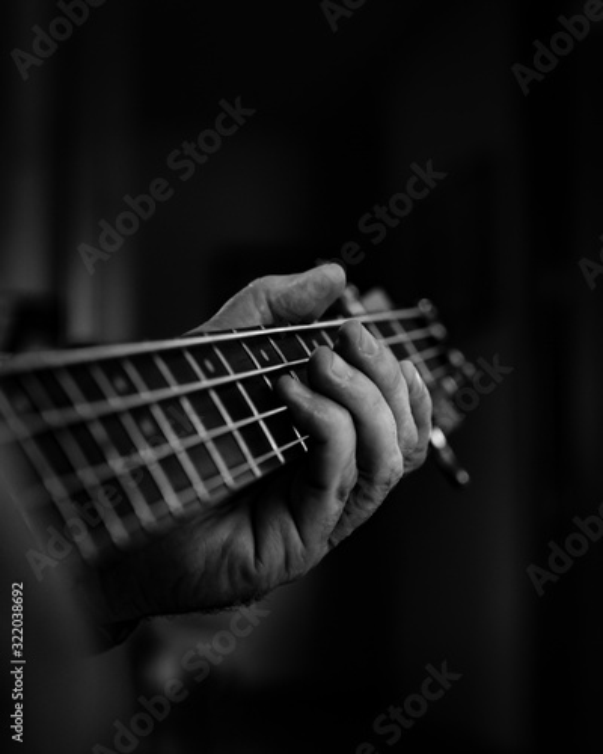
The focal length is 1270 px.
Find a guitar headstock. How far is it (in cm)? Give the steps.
Position in the image: (427, 359)
Edge pixels: (380, 288), (469, 480)
Size in pixels = sqrt((469 - 380)**2 + (480 - 288)**2) = 212 px
Physical size ~ 11.0 cm
Depth = focal length * physical size / size in pixels = 1270 * 11.0 / 212 = 65.9 cm
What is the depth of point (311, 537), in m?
0.528
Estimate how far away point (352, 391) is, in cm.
48.8
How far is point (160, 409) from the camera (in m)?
0.401
